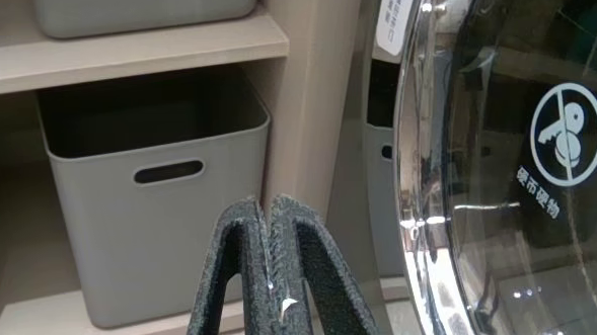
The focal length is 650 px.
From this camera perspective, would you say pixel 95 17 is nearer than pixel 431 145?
No

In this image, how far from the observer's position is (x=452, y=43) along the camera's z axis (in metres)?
0.418

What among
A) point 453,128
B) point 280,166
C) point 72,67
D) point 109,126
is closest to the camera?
point 453,128

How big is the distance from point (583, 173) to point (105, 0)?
466 mm

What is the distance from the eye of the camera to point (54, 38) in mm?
653

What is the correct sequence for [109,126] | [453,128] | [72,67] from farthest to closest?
[109,126], [72,67], [453,128]

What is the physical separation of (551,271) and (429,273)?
91 millimetres

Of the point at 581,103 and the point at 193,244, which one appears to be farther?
the point at 193,244

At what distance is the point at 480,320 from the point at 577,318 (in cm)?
7.5

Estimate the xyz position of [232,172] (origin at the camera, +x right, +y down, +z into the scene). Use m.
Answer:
(-0.079, 0.007, 0.756)

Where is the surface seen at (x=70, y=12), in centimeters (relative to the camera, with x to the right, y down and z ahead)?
(-22.3, -15.0, 63.3)

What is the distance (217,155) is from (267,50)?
130 mm

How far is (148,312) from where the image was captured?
0.847 m

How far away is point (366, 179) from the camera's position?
20.28 inches

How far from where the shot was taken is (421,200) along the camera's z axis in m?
0.458

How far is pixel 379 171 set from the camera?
489mm

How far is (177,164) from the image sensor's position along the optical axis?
722 millimetres

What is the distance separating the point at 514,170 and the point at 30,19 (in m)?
0.520

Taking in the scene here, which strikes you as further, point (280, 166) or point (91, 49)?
point (280, 166)

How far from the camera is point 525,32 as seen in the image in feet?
1.261

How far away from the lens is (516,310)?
0.420m

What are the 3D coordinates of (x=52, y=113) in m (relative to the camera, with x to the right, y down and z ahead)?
(-0.325, -0.071, 0.841)

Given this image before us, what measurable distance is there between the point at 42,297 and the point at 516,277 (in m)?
0.682
